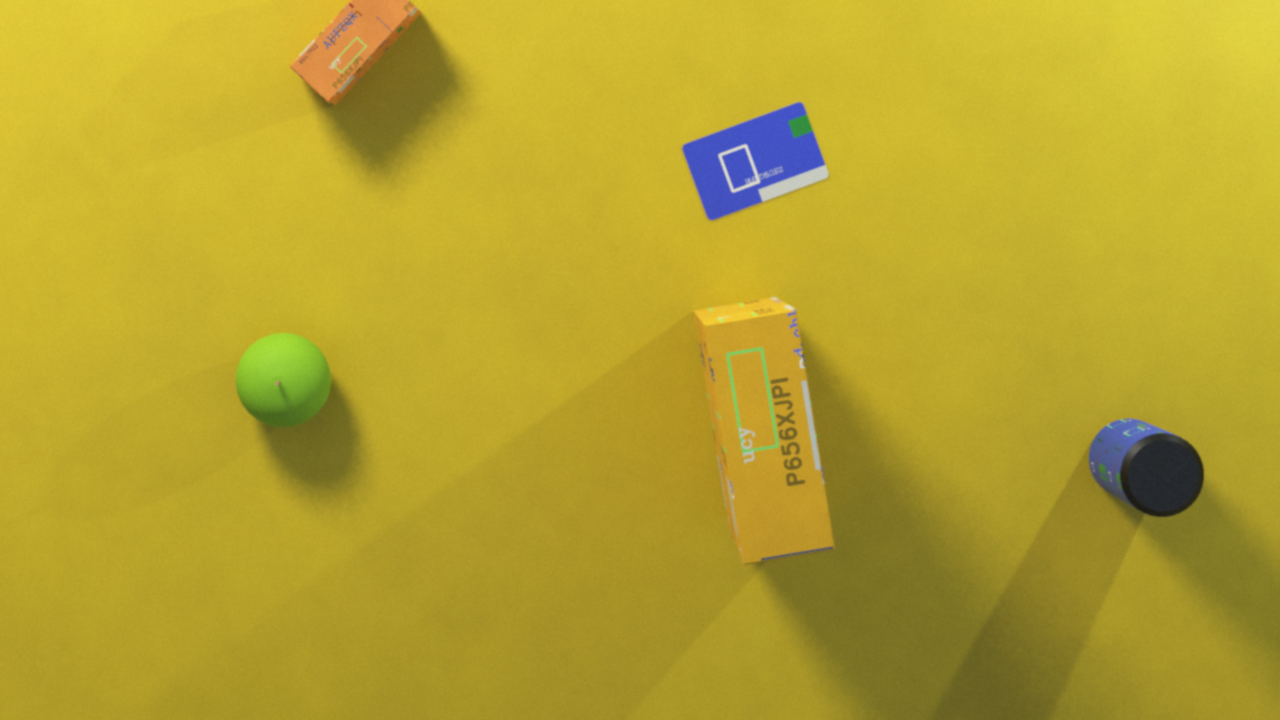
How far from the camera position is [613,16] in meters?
2.050

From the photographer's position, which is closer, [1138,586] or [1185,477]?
[1185,477]

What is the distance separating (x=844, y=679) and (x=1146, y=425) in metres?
0.268

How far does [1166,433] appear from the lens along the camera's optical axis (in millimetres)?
1939

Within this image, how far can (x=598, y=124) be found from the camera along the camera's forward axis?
205.4 cm

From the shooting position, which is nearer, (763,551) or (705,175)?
(763,551)

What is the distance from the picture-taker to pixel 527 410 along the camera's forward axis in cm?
206.4

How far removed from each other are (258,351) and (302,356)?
0.029m

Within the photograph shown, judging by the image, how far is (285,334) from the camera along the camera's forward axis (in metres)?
2.024

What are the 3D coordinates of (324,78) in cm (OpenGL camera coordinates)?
(-20.4, 18.2, -199.4)

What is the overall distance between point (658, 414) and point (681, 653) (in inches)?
6.37

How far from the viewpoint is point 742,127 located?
205.5cm

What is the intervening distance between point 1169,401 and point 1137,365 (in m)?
0.033

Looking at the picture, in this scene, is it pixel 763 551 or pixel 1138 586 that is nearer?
pixel 763 551

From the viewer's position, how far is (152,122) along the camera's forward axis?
6.727 feet

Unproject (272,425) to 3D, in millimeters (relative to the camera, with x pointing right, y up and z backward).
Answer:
(-241, -43, -2027)

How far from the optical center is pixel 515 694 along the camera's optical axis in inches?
81.66
